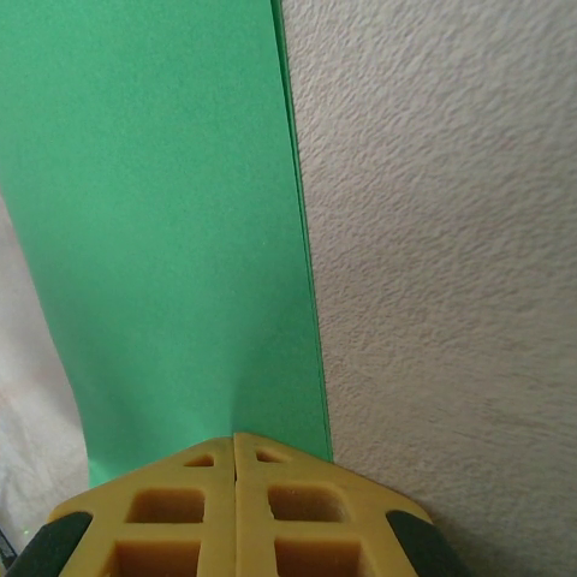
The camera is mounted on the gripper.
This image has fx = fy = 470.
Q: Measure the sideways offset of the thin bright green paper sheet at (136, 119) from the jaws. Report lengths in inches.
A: left 0.7 in
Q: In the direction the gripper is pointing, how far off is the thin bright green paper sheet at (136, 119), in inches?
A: 0.6 in
